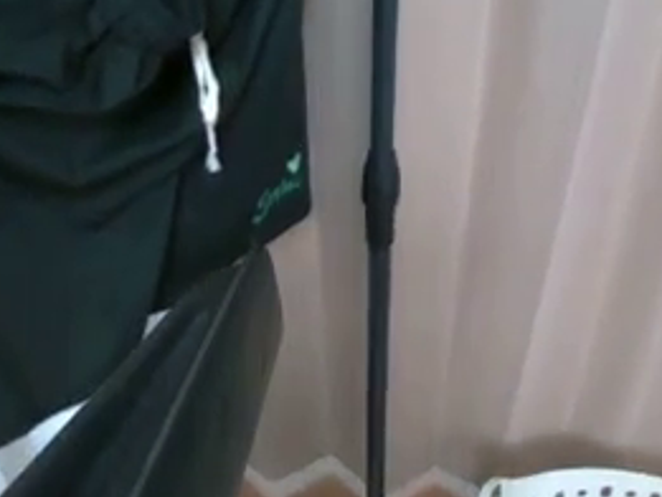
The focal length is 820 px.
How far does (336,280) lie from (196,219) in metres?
0.397

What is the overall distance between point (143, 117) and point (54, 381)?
0.233 metres

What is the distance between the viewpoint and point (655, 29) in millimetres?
833

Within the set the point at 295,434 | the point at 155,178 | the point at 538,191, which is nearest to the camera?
the point at 155,178

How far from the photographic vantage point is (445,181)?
3.421 feet

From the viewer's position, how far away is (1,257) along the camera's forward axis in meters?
0.684

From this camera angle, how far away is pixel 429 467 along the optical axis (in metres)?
1.438

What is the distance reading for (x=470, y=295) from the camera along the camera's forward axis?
117.2 cm

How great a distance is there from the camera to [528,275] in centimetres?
106.6

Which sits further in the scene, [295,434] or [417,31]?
[295,434]

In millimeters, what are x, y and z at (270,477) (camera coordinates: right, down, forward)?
(-100, 396, 1440)

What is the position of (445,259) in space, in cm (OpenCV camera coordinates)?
(16.1, 1.5, 113.7)

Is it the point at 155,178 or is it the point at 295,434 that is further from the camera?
the point at 295,434

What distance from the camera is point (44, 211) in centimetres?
70.1

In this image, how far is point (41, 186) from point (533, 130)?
536 mm

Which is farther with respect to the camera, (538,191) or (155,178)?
(538,191)

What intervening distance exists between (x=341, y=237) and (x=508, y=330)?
0.271 metres

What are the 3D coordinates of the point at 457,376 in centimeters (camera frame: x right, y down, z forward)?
(20.3, 20.3, 128.5)

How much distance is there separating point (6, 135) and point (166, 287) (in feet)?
0.798

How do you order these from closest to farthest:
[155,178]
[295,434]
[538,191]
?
[155,178] → [538,191] → [295,434]

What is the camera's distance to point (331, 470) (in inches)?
58.03

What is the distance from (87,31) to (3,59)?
0.057 m

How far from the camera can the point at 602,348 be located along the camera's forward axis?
113.8cm
